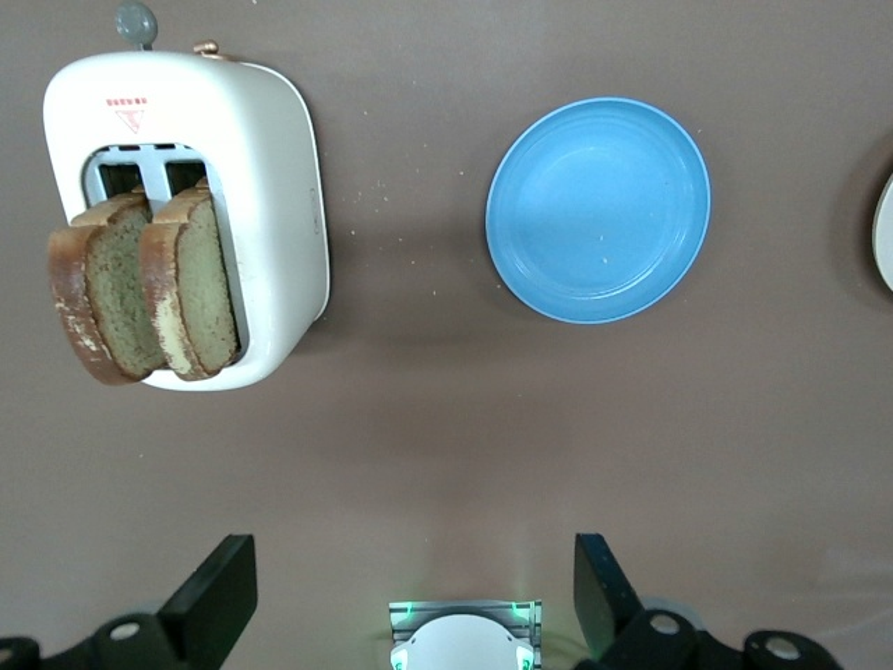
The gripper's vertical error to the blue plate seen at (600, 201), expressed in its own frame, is 0.16 meters up.
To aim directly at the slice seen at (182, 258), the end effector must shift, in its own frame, up.
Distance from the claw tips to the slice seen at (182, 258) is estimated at 0.22 meters.
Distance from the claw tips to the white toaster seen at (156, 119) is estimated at 0.30 meters.
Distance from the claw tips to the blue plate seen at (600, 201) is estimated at 0.41 meters.
